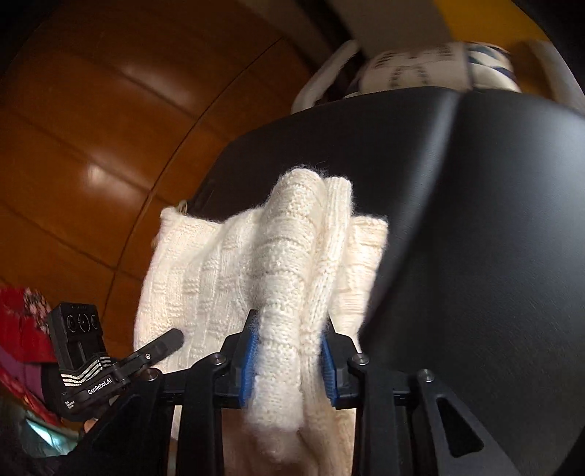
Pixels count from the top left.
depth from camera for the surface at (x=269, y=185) Maybe 35 centimetres.
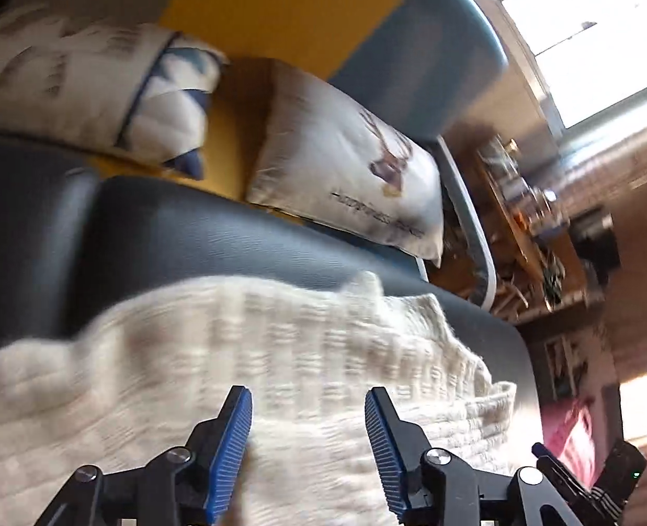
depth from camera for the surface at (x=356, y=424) Maybe 19 centimetres.
